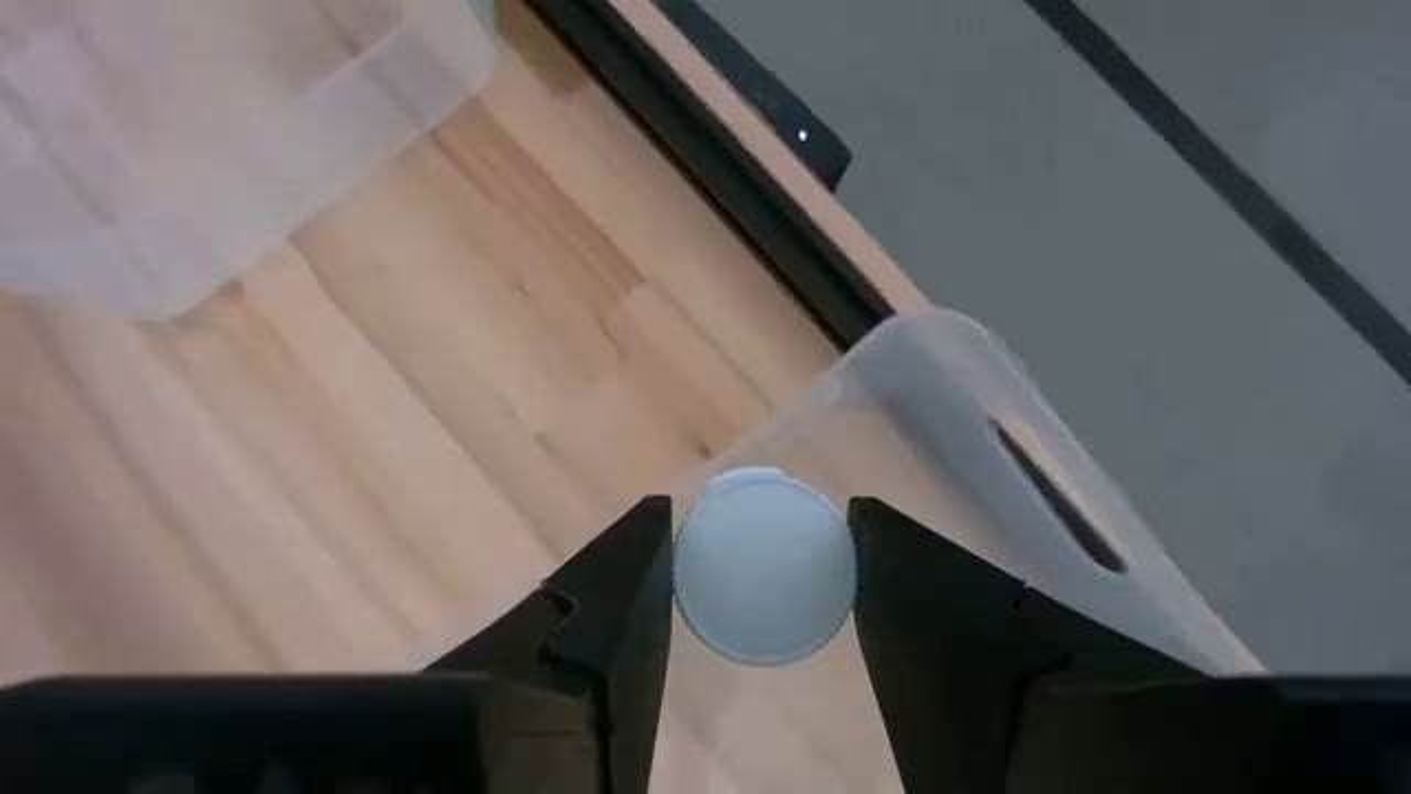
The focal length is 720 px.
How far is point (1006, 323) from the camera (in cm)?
114.3
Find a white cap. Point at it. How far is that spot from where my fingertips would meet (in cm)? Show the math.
Where the fingertips would meet: pixel (770, 523), depth ≈ 10.9 cm
White cap: pixel (759, 567), depth ≈ 10.1 cm
Forward = object depth − fingertip depth = 10.1 − 10.9 = -0.8 cm
Right of the fingertips ≈ -0.2 cm
Down from the fingertips ≈ 0.5 cm
Straight-line distance = √(forward² + right² + down²) = √((-0.8)² + (-0.2)² + 0.5²) = 1.0 cm
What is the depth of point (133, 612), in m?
0.242
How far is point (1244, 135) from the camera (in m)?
1.260
